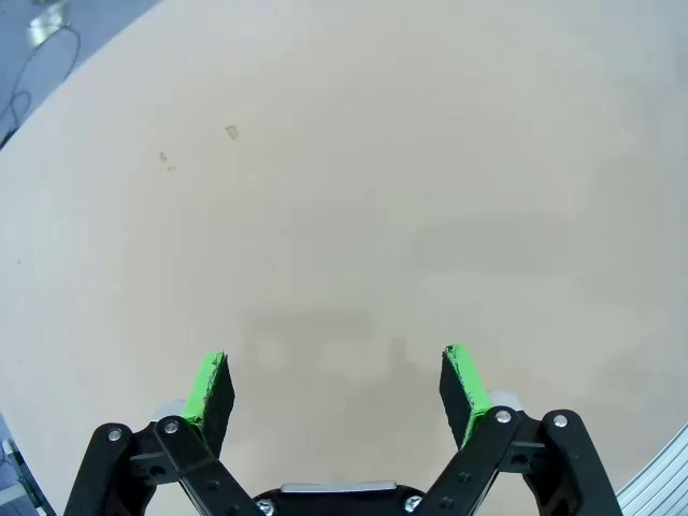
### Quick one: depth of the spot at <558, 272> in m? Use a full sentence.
The spot at <558, 272> appears at a camera distance of 0.236 meters.

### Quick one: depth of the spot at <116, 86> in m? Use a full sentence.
The spot at <116, 86> appears at a camera distance of 0.282 meters.

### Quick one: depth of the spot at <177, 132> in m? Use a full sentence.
The spot at <177, 132> appears at a camera distance of 0.270 meters.

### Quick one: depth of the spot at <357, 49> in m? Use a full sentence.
The spot at <357, 49> appears at a camera distance of 0.262 meters.

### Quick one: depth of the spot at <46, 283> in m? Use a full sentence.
The spot at <46, 283> appears at a camera distance of 0.272 meters.

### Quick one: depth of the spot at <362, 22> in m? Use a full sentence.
The spot at <362, 22> appears at a camera distance of 0.264 meters.

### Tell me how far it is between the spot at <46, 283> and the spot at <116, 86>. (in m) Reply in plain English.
Straight-line distance, the spot at <46, 283> to the spot at <116, 86>: 0.185 meters.

